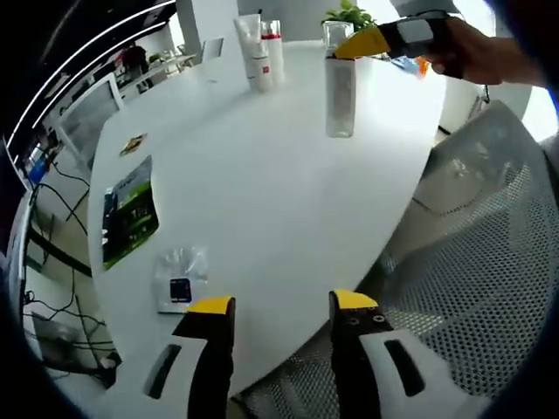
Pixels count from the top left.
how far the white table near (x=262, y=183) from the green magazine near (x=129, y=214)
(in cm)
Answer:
About 18.3 cm
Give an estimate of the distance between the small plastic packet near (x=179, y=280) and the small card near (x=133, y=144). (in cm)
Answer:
About 34.6 cm
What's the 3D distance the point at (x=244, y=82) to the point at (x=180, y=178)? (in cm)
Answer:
About 34.2 cm
